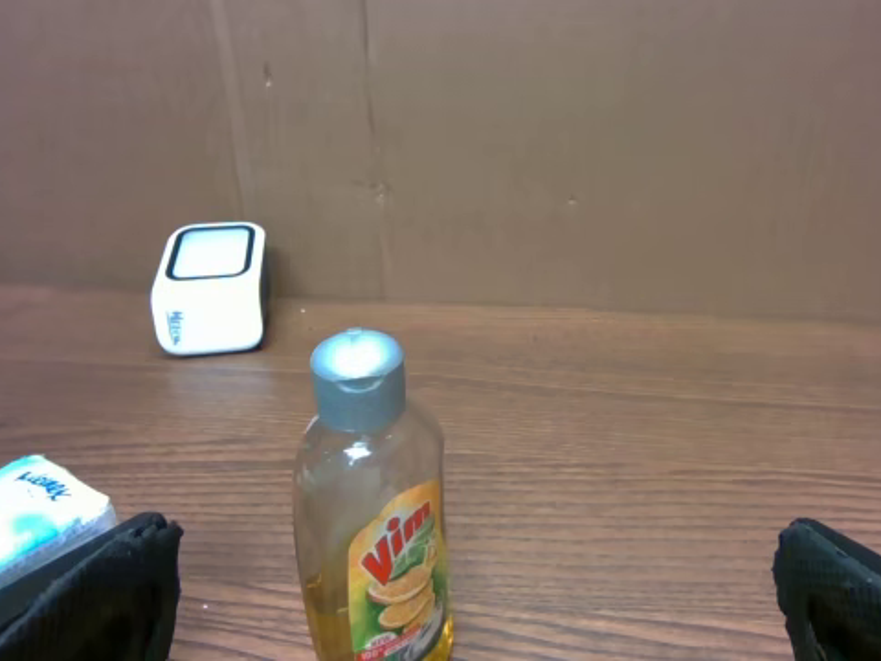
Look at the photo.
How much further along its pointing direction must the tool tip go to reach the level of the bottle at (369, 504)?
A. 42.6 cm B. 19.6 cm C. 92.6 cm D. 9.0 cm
D
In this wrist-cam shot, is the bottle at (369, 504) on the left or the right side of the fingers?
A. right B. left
B
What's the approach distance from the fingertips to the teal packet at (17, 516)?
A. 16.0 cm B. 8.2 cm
B
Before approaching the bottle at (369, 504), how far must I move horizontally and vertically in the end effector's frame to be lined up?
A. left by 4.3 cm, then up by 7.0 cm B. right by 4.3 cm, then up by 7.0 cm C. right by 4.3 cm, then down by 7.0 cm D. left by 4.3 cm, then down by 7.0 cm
D
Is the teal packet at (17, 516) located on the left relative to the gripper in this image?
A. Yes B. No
A
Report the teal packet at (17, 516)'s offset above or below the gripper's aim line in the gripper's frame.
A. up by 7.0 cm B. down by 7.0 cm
B
